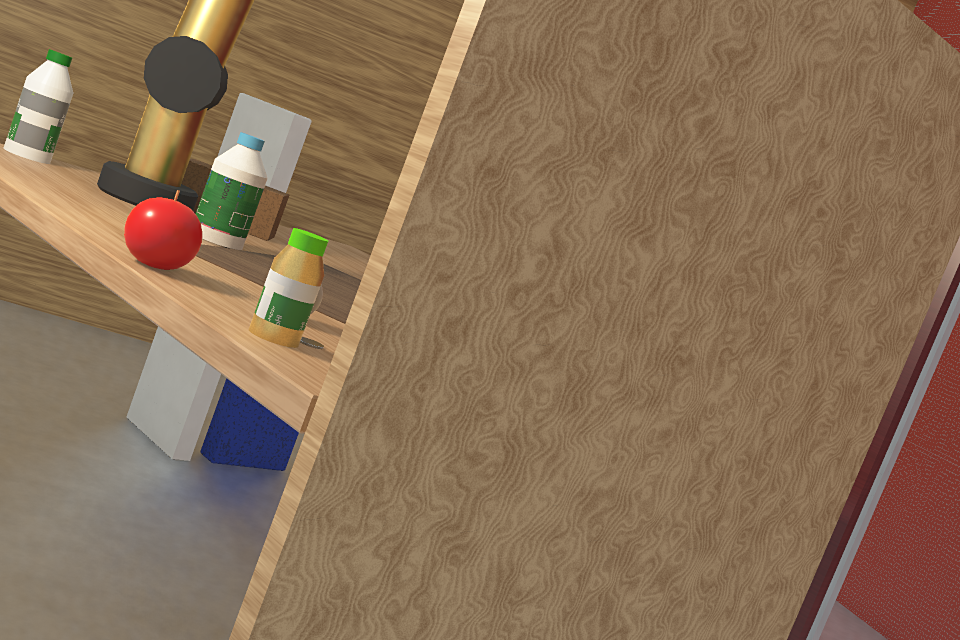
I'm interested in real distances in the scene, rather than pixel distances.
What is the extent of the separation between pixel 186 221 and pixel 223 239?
32.2 cm

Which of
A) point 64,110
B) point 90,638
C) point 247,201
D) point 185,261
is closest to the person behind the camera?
point 185,261

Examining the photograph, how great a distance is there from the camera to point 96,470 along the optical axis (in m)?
2.668

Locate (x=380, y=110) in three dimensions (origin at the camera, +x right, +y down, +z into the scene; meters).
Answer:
(-0.349, -0.736, 4.101)

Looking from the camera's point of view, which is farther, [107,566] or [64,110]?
[107,566]

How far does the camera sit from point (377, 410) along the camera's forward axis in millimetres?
801

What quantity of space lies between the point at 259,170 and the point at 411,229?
652 millimetres

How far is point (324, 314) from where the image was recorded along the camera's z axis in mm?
1166

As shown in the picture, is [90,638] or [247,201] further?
[90,638]

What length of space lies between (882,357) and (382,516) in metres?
0.645

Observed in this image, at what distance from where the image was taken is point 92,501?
97.77 inches

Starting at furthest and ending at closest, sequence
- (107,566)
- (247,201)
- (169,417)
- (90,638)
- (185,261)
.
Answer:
(169,417)
(107,566)
(90,638)
(247,201)
(185,261)

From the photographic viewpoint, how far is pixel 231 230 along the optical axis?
136.8 cm

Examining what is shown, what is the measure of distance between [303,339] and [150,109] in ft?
1.980

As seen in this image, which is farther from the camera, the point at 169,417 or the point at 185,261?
the point at 169,417

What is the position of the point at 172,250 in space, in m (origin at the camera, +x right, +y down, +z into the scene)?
(-0.274, -0.062, 1.041)

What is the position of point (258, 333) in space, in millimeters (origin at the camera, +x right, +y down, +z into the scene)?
(-178, 11, 937)

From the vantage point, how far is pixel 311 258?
0.935 metres

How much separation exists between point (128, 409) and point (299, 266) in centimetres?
243.6

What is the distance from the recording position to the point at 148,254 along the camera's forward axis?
1040 mm

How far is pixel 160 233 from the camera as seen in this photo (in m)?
1.032

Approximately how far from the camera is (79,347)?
363.7 centimetres

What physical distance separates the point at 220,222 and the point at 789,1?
709mm
